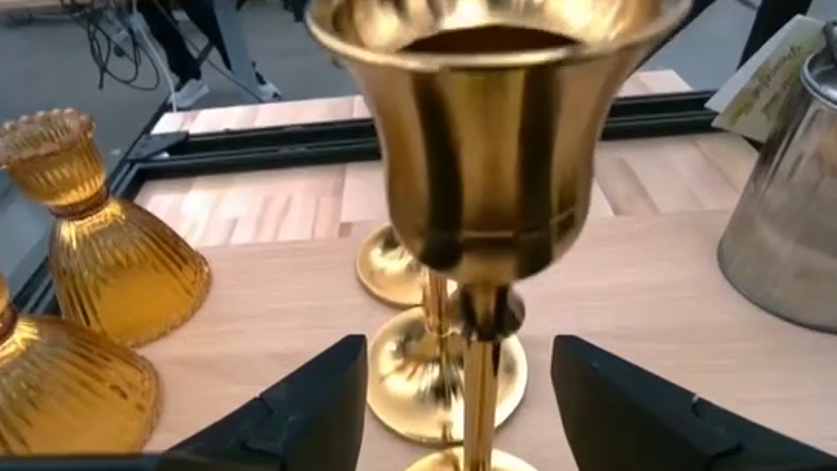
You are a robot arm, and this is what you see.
How far must I translate sideways so my jaws align with the amber bell-shaped candle stick holder at 130,272? Answer in cm. Just the number. Count right as positive.
-13.7
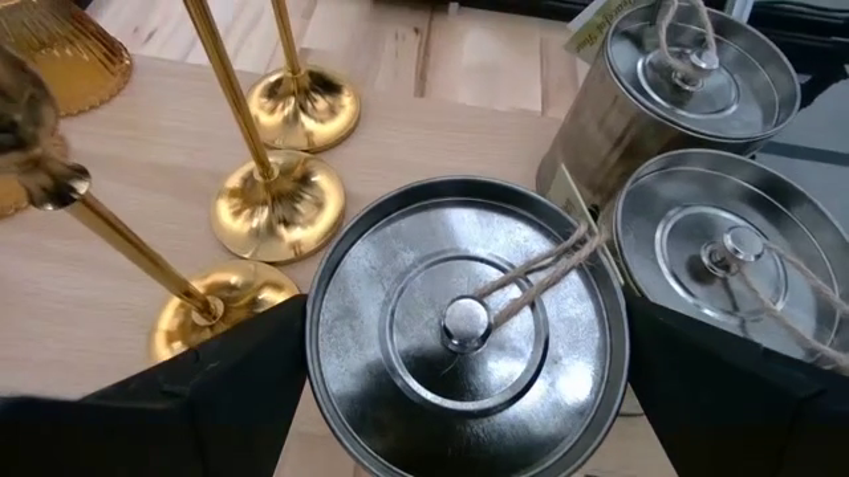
How far must I translate sideways so my jaws align with the silver tin at 441,410? Answer in cm. Just the number. Use signs: + is right.
-0.7
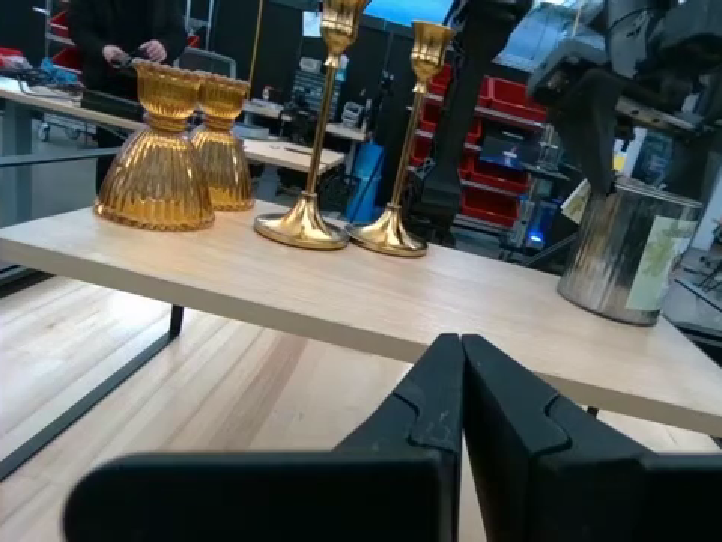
How far must I translate sideways so my jaws align with the gold candle holder at 154,193? Answer in cm. Just the number. Positive means right.
-16.8
